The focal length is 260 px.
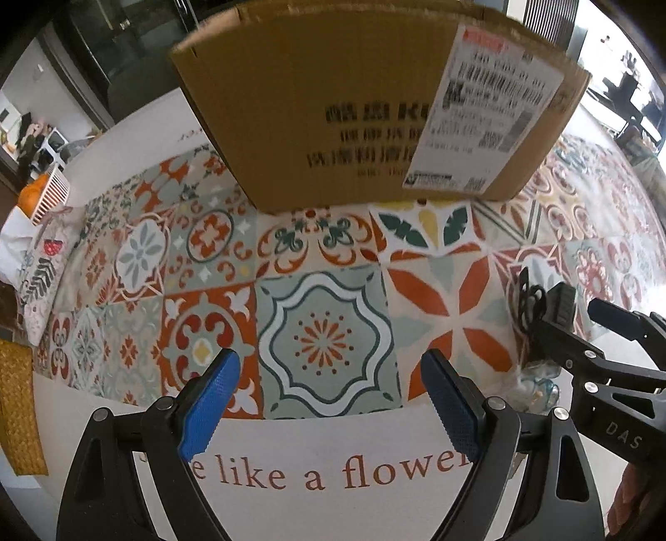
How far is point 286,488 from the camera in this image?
0.448ft

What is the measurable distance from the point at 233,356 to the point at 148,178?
0.994 feet

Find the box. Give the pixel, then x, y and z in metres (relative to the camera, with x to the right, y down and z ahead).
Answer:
[375, 104], at (0.023, -0.093, 0.108)

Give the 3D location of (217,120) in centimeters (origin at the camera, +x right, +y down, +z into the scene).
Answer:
(-6.0, -8.8, 10.8)

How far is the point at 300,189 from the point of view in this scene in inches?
6.97

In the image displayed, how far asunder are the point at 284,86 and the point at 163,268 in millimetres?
193

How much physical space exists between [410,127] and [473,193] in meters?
0.095

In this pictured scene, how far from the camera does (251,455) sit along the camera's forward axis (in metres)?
0.147

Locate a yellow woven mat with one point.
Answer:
[19, 412]

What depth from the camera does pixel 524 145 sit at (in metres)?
0.120

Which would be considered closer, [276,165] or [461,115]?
[461,115]

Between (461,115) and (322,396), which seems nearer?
(461,115)

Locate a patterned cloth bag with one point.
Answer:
(42,266)

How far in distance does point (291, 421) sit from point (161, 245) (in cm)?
20.3

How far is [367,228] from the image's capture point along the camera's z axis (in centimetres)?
19.4

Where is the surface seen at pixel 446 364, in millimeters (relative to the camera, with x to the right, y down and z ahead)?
(49, 34, 95)

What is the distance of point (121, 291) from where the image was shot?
0.204 m

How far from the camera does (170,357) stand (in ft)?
0.579

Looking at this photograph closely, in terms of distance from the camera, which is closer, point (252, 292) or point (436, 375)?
point (436, 375)

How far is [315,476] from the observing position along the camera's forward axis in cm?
13.9
